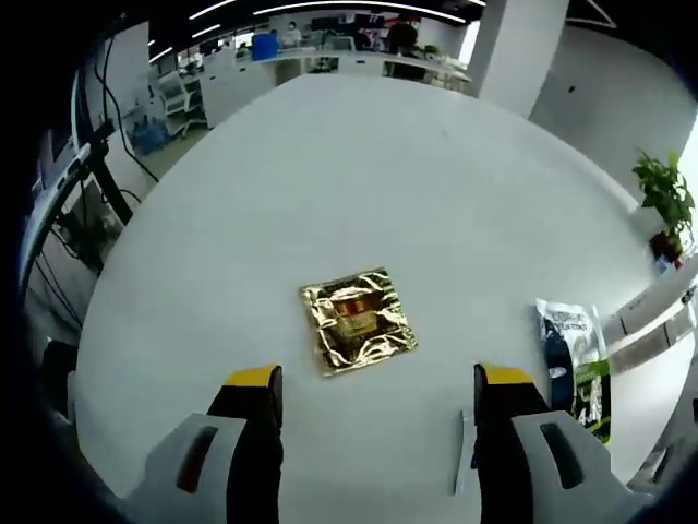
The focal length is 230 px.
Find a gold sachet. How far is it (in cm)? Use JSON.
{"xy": [360, 322], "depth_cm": 14.5}
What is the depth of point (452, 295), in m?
0.164
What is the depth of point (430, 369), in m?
0.133
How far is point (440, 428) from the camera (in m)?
0.111
